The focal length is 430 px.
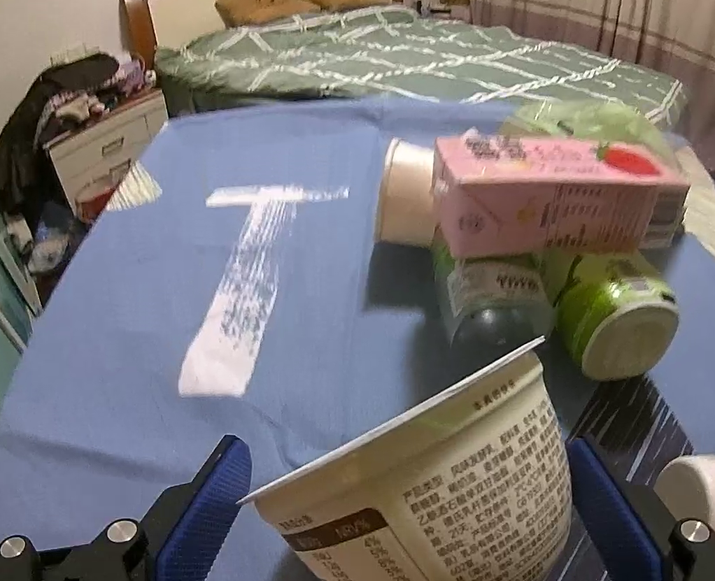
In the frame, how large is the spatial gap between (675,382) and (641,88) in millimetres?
1729

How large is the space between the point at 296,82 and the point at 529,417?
1.33 metres

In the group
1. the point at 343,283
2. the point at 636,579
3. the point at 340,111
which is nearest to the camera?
the point at 636,579

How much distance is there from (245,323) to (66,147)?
70.61 inches

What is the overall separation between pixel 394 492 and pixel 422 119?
405mm

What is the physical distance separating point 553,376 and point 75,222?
6.550ft

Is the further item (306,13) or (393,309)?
(306,13)

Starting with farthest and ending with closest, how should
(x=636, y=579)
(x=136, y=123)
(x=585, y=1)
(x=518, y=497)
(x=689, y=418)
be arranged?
(x=585, y=1) > (x=136, y=123) > (x=689, y=418) > (x=518, y=497) > (x=636, y=579)

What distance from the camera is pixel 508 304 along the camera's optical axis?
0.17 metres

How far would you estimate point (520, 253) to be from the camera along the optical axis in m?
0.19

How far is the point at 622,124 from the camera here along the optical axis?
0.786 feet

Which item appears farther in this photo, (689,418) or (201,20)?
(201,20)

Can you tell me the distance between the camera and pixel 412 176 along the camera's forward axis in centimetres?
23.0

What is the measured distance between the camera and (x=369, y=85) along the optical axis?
44.08 inches

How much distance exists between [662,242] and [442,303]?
119 millimetres

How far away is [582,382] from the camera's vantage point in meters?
0.19

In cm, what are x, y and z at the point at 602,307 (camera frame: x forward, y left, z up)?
(16.1, -10.3, -0.6)

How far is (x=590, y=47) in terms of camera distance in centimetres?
235.5

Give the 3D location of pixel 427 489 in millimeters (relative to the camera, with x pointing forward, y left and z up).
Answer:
(75, -13, -38)

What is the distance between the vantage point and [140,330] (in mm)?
237

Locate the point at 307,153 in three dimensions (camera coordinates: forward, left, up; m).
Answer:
(0.383, 0.048, 0.127)

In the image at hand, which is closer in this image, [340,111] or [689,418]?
[689,418]

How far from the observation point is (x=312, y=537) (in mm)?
80
